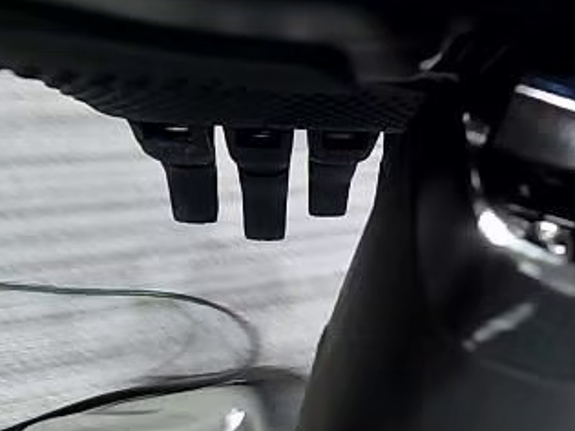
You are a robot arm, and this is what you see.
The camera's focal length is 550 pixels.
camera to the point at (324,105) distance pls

3.1 inches from the camera.

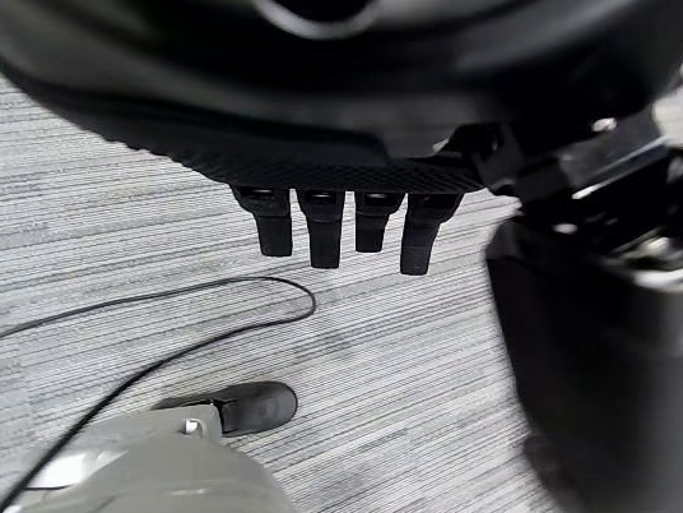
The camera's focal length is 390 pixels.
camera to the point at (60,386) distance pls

21.6 inches from the camera.

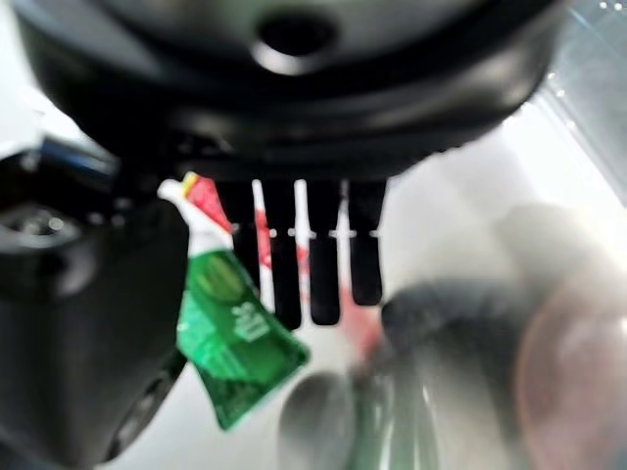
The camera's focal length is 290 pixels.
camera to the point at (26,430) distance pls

2.4 inches from the camera.

